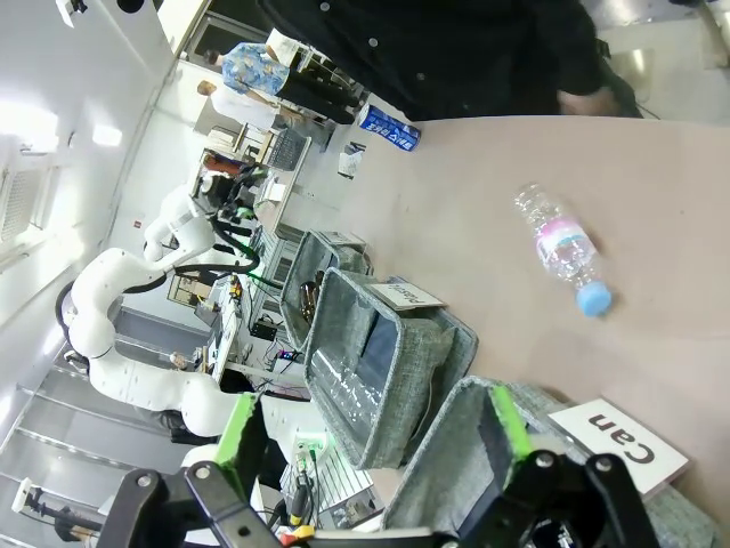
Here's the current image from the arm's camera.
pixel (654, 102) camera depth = 113.1 cm.
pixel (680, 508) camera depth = 19.2 cm.
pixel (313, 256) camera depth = 103.8 cm.
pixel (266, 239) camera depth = 250.7 cm.
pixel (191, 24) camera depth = 485.1 cm.
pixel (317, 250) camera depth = 103.2 cm.
